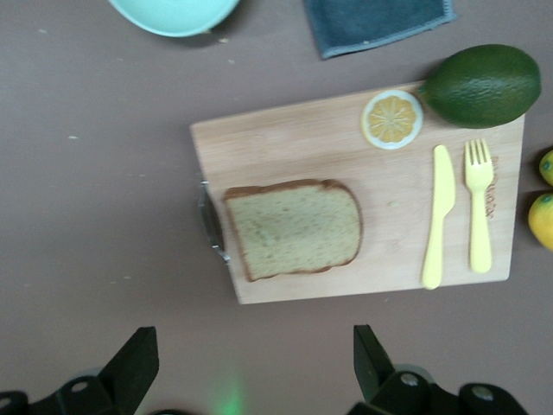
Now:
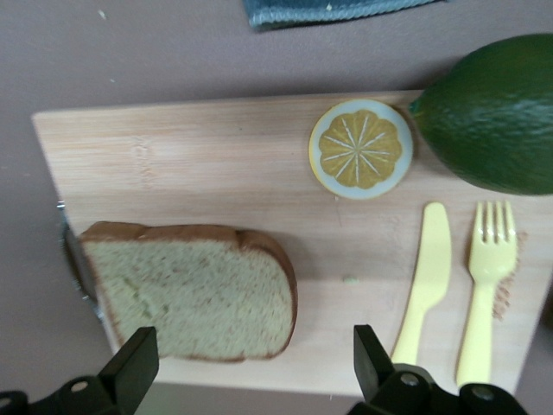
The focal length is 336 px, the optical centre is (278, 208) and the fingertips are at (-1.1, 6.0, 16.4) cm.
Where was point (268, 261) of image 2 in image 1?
[343, 194]
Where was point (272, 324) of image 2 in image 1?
[347, 237]
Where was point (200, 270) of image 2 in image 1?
[300, 207]
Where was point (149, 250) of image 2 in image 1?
[269, 198]
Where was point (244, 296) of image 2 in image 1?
[329, 220]
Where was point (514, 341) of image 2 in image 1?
[503, 230]
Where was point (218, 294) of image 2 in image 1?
[312, 222]
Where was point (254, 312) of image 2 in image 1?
[336, 231]
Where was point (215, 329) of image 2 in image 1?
[310, 248]
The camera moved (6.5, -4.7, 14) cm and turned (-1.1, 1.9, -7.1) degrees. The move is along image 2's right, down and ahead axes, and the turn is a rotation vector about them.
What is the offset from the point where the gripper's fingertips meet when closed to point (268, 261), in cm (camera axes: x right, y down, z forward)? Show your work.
In image 1: (343, 194)
Lens distortion: small
Without the rotation = (343, 194) rotated by (1.1, -1.9, 7.1) degrees = (333, 195)
Disparity in y = 195 - 261 = -66 px
Pixels from centre = 195 - 208 = -13 px
Depth = (focal length · move down - pixels from centre · move ahead) / disparity = (336 · (-4.7) - (-13) · 14) / (-66) = (-1579.2 - (-182)) / (-66) = -1397.2 / (-66) = 21.2 cm
Right of the camera = (x - centre x) · depth / focal length = (268 - 278) · 21.2 / 336 = -0.6 cm
Down from the camera = (y - centre y) · depth / focal length = (261 - 208) · 21.2 / 336 = 3.3 cm
Offset = (right, down, depth) - fingertips = (-0.6, 3.3, 21.2) - (-1.1, 6.0, 16.4) = (0.5, -2.7, 4.8) cm
Would closing now pinch that exact spot? no
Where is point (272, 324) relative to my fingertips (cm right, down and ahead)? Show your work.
In image 1: (347, 237)
Lens distortion: small
Without the rotation = (347, 237) rotated by (1.1, -1.9, 7.1) degrees = (332, 238)
Disparity in y = 238 - 324 = -86 px
Pixels from centre = 238 - 208 = 30 px
Depth = (focal length · move down - pixels from centre · move ahead) / disparity = (336 · (-4.7) - 30 · 14) / (-86) = (-1579.2 - 420) / (-86) = -1999.2 / (-86) = 23.2 cm
Right of the camera = (x - centre x) · depth / focal length = (272 - 278) · 23.2 / 336 = -0.4 cm
Down from the camera = (y - centre y) · depth / focal length = (324 - 208) · 23.2 / 336 = 8.0 cm
Offset = (right, down, depth) - fingertips = (-0.4, 8.0, 23.2) - (-1.1, 6.0, 16.4) = (0.7, 2.0, 6.8) cm
Would closing now pinch that exact spot? no
